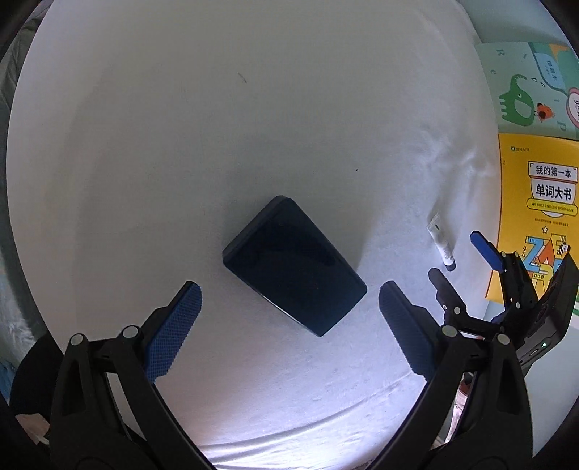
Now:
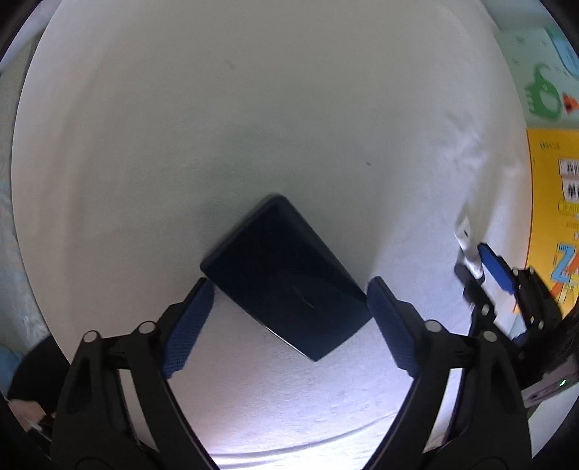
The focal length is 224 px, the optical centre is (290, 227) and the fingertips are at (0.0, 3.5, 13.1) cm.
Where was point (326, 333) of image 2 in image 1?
[324, 314]
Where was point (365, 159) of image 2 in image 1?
[353, 166]
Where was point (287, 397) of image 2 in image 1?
[288, 377]
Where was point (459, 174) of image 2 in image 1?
[431, 177]
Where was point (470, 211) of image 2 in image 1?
[441, 208]
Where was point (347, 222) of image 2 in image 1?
[340, 218]
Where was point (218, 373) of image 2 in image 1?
[228, 358]
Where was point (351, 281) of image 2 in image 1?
[345, 267]
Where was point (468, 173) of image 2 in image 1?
[440, 176]
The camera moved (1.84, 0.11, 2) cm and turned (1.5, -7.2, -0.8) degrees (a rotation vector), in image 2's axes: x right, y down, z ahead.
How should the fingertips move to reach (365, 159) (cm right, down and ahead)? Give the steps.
Match in image 1: (353, 166)
Lens distortion: small
Without the rotation = (353, 166) rotated by (-1.5, 7.2, 0.8) degrees = (385, 171)
Parallax in x = 385 - 365 = 20 px
Pixels from centre = 385 - 290 = 95 px
Depth = (focal length * move right - pixels from centre * move ahead) / parallax = (224 * 1.84 - 95 * 2) / 20 = (412.16 - 190) / 20 = 222.16 / 20 = 11.1 cm
Right of the camera: about 4.0 cm
Down from the camera: about -3.6 cm
From the fingertips = (right, down, depth) - fingertips = (4.0, -3.6, 11.1) - (0.0, 3.5, 13.1) = (4.0, -7.1, -2.0) cm
Between the fingers? no
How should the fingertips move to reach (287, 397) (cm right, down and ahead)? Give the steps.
Match in image 1: (288, 377)
Lens distortion: significant, but it mostly cancels in the depth
Without the rotation = (288, 377) rotated by (-1.5, 7.2, 0.8) degrees = (314, 387)
Parallax in x = 314 - 287 = 27 px
Pixels from centre = 314 - 290 = 24 px
Depth = (focal length * move right - pixels from centre * move ahead) / parallax = (224 * 1.84 - 24 * 2) / 27 = (412.16 - 48) / 27 = 364.16 / 27 = 13.5 cm
Right of the camera: about -0.3 cm
Down from the camera: about 13.0 cm
From the fingertips = (right, down, depth) - fingertips = (-0.3, 13.0, 13.5) - (0.0, 3.5, 13.1) = (-0.3, 9.5, 0.4) cm
Between the fingers? no
